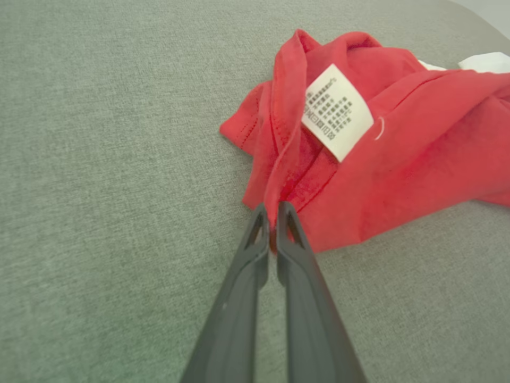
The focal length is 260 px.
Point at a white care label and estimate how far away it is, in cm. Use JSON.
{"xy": [336, 117], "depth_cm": 12.1}
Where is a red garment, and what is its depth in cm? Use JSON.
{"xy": [466, 148], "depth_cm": 14.2}
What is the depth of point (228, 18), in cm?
24.2
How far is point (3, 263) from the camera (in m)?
0.108
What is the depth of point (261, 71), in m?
0.209
